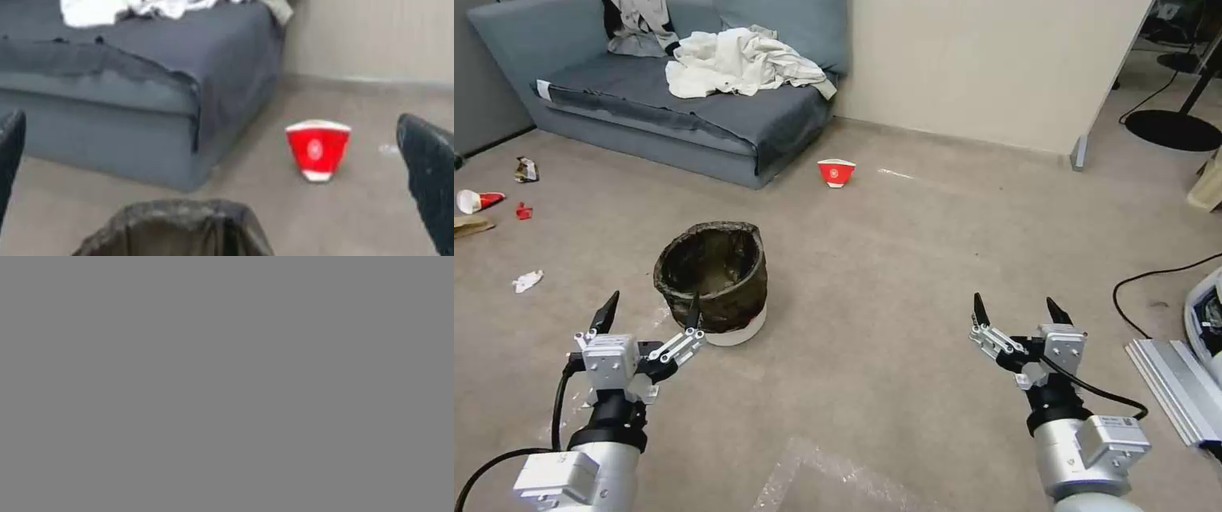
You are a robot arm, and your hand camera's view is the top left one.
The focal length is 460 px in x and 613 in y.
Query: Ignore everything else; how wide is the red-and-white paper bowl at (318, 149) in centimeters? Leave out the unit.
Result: 13.2
